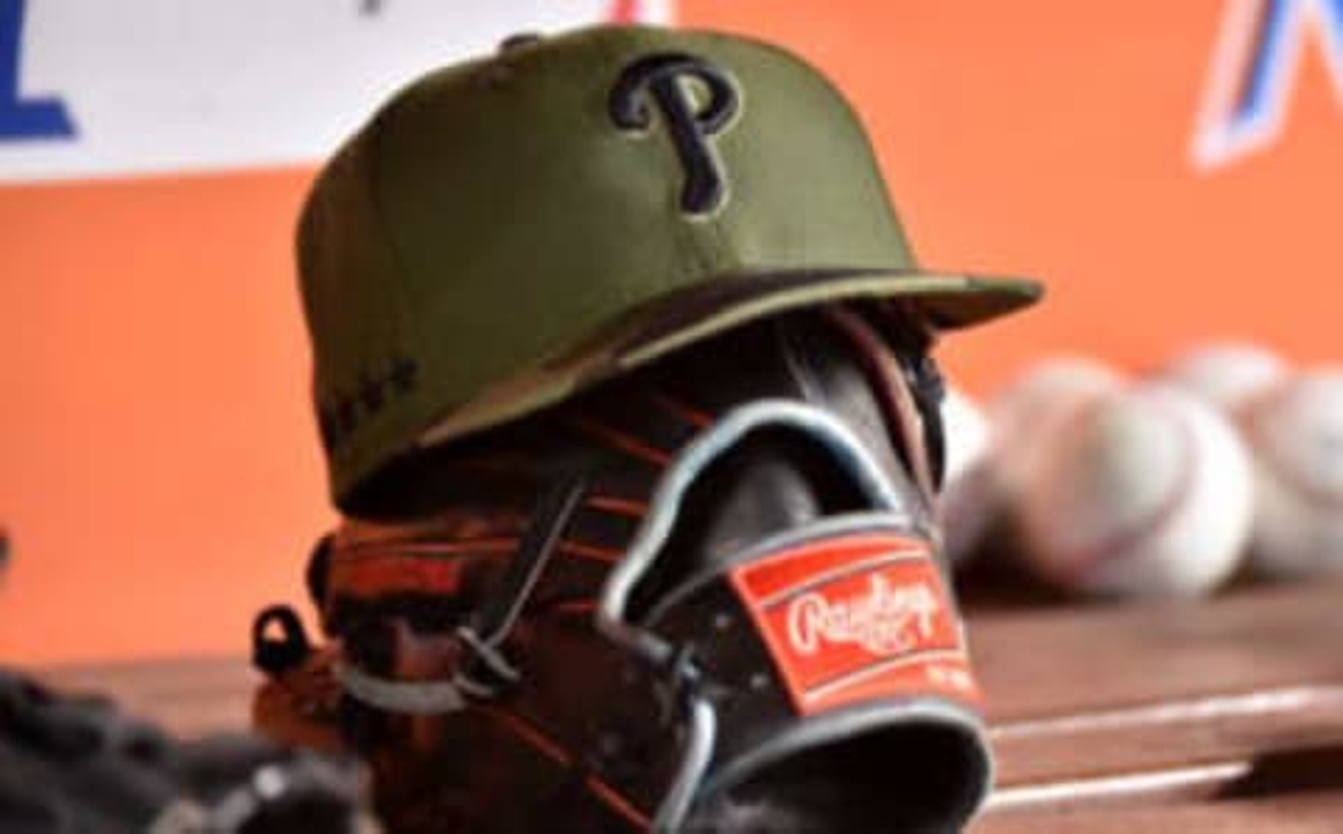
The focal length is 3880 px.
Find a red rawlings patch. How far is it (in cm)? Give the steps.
Pixel: (857, 622)
Edges: (731, 577), (966, 656)
Size in pixels = sqrt((966 - 731)^2 + (656 - 577)^2) = 248 px
Actual size: about 7.3 cm
Distance = focal length * actual size / size in pixels = 3880 * 7.3 / 248 = 114.2 cm
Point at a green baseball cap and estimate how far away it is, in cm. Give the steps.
Pixel: (586, 230)
Edges: (306, 298), (871, 158)
Size in pixels = sqrt((871 - 306)^2 + (298 - 158)^2) = 582 px
Actual size: about 18.2 cm
Distance = focal length * actual size / size in pixels = 3880 * 18.2 / 582 = 121.3 cm
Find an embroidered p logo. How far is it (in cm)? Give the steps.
Pixel: (681, 118)
Edges: (650, 57), (720, 202)
Size in pixels = sqrt((720 - 650)^2 + (202 - 57)^2) = 161 px
Actual size: about 5.0 cm
Distance = focal length * actual size / size in pixels = 3880 * 5.0 / 161 = 120.5 cm
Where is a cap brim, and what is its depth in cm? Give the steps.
Pixel: (717, 320)
Edges: (421, 437), (1031, 281)
Size in pixels = sqrt((1031 - 421)^2 + (437 - 281)^2) = 630 px
Actual size: about 18.7 cm
Distance = focal length * actual size / size in pixels = 3880 * 18.7 / 630 = 115.2 cm
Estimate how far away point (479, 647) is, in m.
1.176
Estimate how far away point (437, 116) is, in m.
1.238
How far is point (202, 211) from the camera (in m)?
1.775
